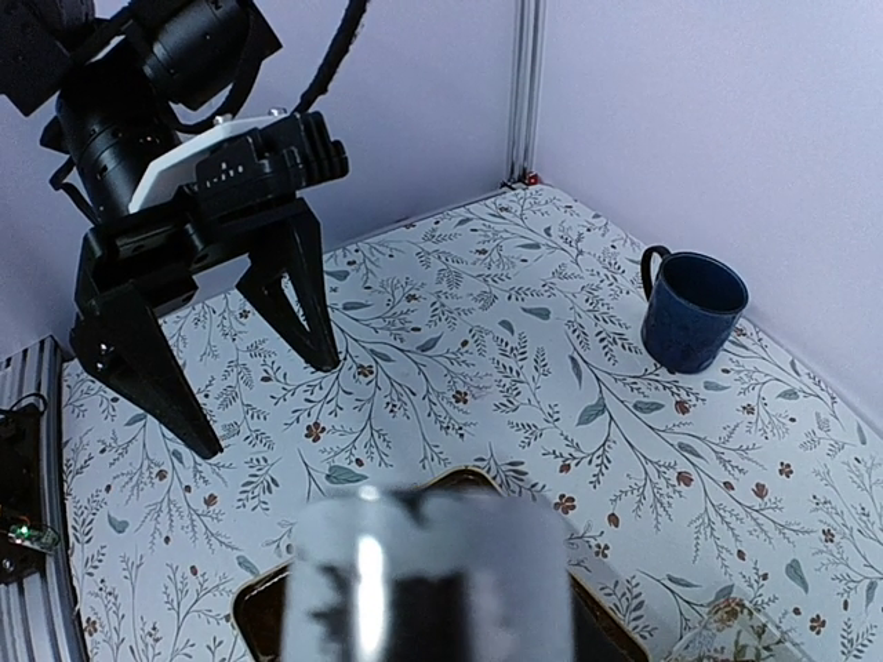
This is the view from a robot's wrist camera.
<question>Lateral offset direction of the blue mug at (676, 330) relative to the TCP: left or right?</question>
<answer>right</answer>
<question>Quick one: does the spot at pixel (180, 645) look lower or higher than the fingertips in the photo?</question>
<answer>lower</answer>
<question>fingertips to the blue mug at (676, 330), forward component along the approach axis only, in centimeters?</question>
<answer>28.2 centimeters</answer>
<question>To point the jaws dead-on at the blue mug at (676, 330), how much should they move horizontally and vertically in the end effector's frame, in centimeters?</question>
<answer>right: 20.7 centimeters / down: 7.7 centimeters</answer>
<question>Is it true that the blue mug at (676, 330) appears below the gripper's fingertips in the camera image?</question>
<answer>no</answer>
